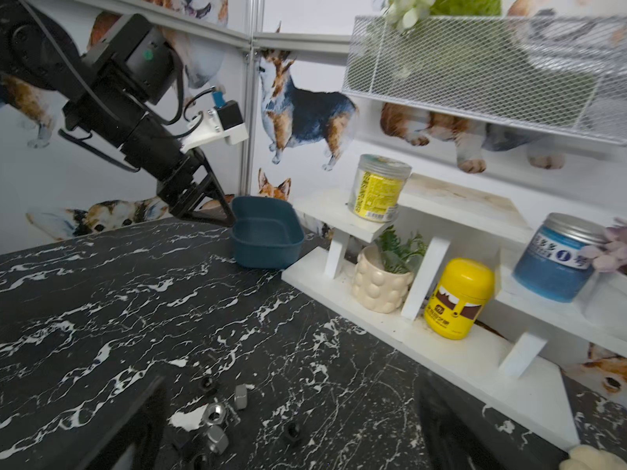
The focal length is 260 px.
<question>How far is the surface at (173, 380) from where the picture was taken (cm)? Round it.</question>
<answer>32 cm</answer>
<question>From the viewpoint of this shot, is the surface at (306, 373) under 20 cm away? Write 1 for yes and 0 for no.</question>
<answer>0</answer>
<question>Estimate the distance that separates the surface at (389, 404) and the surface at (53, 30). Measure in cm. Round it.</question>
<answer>53 cm</answer>
